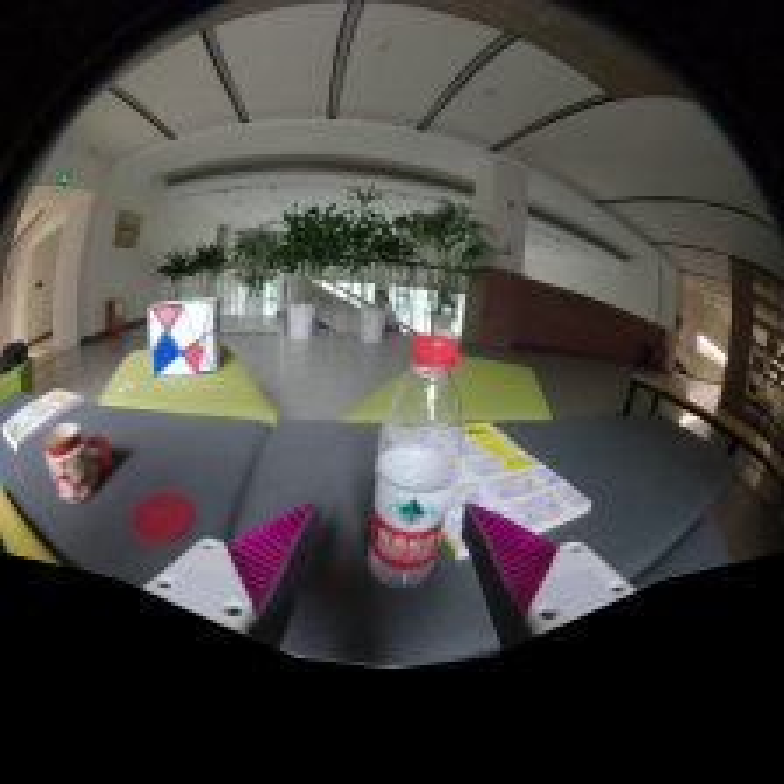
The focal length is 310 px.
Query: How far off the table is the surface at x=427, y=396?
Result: 188 mm
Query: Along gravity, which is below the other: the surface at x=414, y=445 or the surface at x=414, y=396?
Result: the surface at x=414, y=445
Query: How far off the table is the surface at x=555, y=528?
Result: 0 mm
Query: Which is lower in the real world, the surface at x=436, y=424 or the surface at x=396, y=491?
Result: the surface at x=396, y=491
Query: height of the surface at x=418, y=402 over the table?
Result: 183 mm
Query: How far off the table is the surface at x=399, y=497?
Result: 113 mm
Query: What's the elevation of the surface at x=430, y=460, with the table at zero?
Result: 147 mm
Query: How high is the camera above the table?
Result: 250 mm
